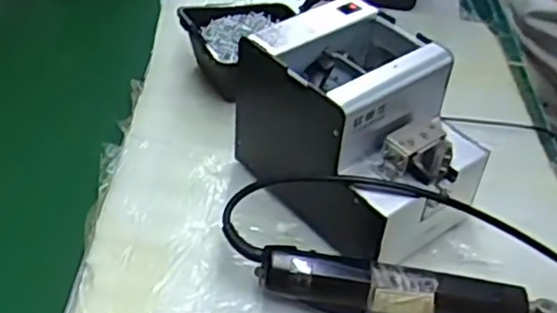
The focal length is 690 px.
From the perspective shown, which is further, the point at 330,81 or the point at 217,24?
the point at 217,24

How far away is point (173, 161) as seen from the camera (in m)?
0.650

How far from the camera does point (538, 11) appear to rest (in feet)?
3.384

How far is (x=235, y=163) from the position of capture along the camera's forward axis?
650 millimetres

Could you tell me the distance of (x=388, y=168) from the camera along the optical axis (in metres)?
0.545

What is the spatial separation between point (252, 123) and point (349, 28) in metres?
0.118

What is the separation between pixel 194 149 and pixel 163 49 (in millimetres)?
176

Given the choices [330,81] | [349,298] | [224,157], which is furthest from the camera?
[224,157]

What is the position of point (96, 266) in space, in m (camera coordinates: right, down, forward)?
(-0.146, 0.088, 0.551)

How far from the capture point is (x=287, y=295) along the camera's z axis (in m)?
0.526

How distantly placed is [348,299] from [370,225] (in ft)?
0.191

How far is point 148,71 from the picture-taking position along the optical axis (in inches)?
30.84

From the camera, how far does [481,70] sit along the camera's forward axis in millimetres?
791

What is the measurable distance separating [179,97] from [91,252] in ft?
0.755

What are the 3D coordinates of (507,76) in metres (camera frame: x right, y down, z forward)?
(0.259, -0.090, 0.790)

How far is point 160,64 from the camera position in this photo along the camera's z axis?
780 millimetres

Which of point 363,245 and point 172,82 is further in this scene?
point 172,82

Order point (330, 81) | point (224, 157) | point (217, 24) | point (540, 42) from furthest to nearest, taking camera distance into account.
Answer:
point (540, 42), point (217, 24), point (224, 157), point (330, 81)

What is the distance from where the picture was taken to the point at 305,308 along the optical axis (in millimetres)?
530

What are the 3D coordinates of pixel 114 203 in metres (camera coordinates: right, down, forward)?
(-0.143, 0.041, 0.598)

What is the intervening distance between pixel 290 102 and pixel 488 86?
31.6cm

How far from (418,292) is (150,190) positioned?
0.832 ft
